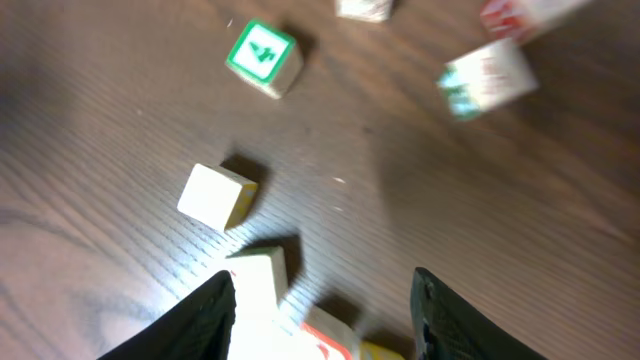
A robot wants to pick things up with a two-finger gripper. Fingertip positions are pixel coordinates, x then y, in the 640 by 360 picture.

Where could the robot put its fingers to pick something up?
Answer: [[223, 84], [322, 52]]

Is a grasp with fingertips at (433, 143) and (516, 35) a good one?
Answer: No

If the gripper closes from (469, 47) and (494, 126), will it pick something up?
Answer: Yes

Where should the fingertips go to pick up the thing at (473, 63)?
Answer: [[414, 60], [537, 120]]

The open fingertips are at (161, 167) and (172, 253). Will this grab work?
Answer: No

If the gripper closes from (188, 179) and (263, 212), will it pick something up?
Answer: Yes

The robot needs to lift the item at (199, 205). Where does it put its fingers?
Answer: [[218, 152], [236, 239]]

